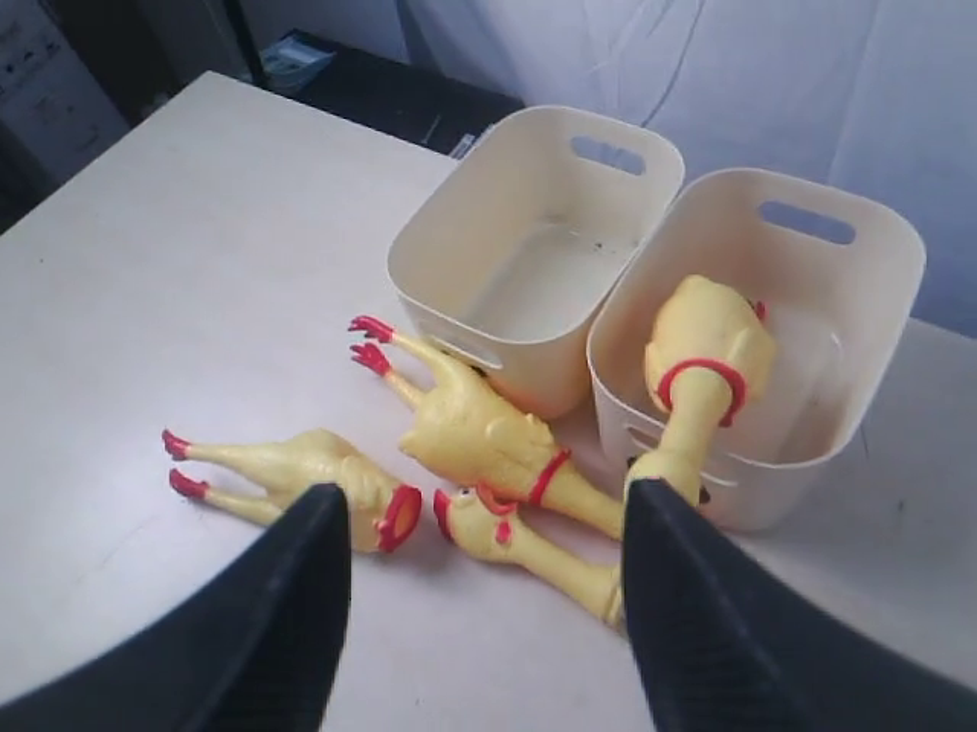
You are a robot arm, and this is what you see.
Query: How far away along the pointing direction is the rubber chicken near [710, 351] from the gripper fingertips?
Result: 36.4 centimetres
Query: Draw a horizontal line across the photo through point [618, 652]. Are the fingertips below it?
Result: no
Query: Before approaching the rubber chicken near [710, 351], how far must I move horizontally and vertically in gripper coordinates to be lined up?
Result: right by 15.5 centimetres, then down by 11.5 centimetres
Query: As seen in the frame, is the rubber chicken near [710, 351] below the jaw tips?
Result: no
